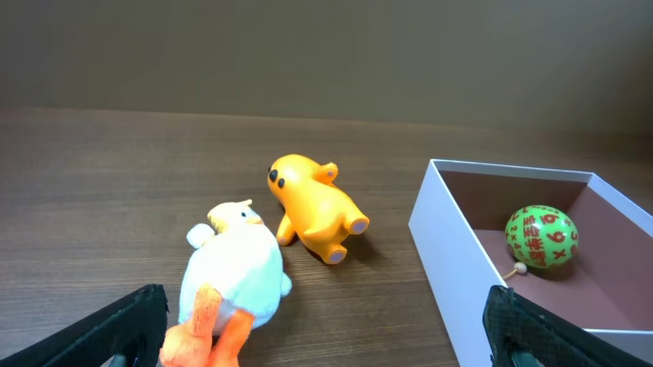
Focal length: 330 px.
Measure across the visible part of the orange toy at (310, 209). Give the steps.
Actual span: about 13.0 cm
Endpoints: (279, 158), (341, 260)
Span in the image = sqrt((341 - 279)^2 + (260 - 158)^2) = 119 px
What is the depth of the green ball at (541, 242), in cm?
33.5
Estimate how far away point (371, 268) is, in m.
0.332
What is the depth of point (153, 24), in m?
0.493
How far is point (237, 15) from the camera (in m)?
0.504
